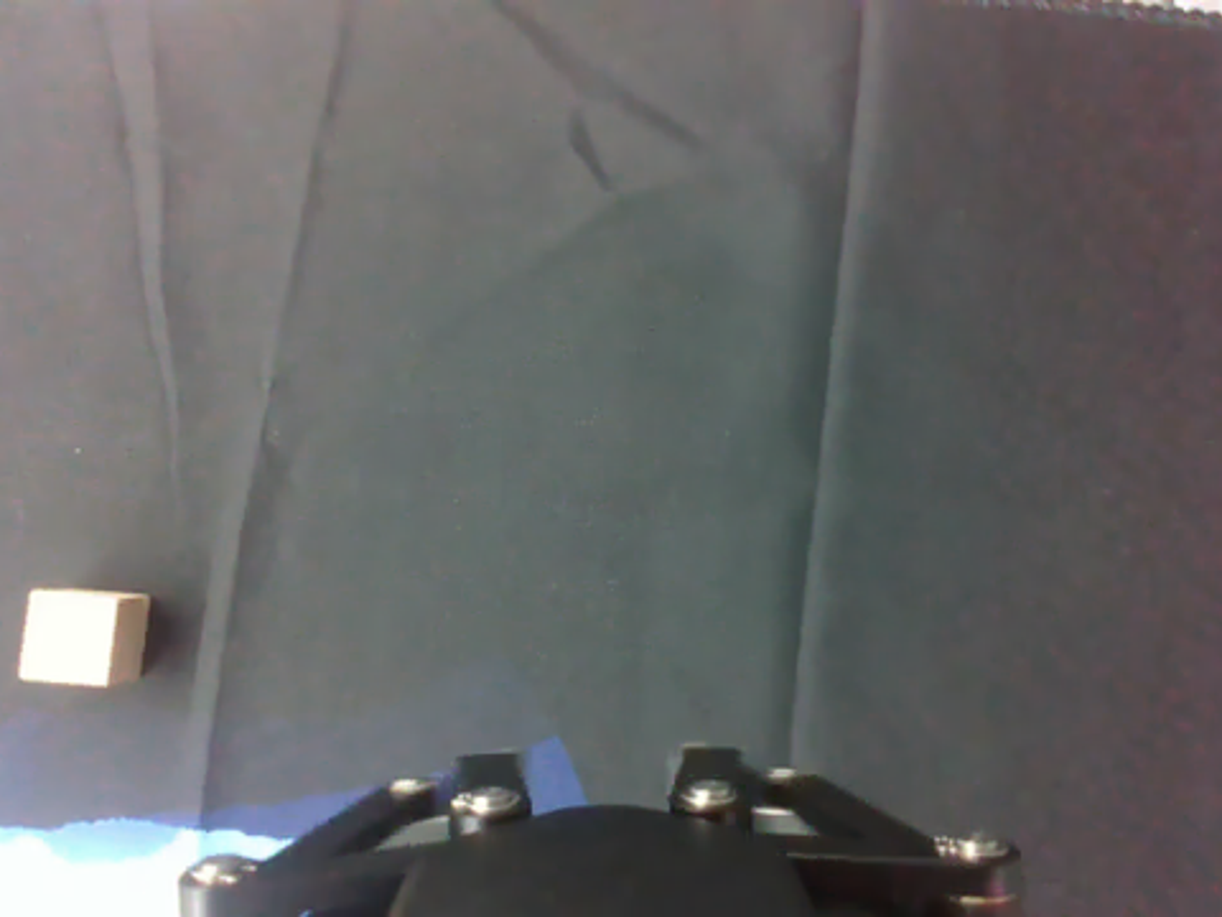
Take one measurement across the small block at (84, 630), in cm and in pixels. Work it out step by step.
Real size ~ 3.0 cm
Opposite edges: (80, 683), (88, 592)
Apparent size = sqrt((88 - 80)**2 + (683 - 592)**2) = 91 px
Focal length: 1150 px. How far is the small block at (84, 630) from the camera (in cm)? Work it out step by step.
Distance = focal length * real size / apparent size = 1150 * 3.0 / 91 = 37.9 cm
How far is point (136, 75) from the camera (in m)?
0.434
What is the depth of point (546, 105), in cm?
43.5
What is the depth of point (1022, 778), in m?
0.411
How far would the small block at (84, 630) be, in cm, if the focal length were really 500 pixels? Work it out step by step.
Distance = focal length * real size / apparent size = 500 * 3.0 / 91 = 16.5 cm
